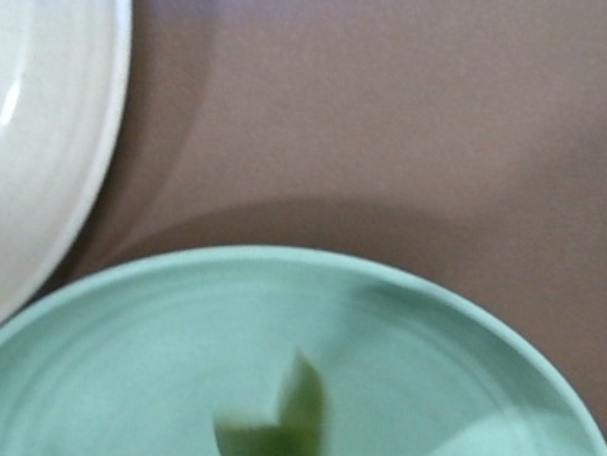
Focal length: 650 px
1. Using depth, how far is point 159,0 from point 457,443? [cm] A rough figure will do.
15 cm.
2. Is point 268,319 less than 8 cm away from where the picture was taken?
Nope.
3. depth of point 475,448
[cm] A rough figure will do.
19 cm.
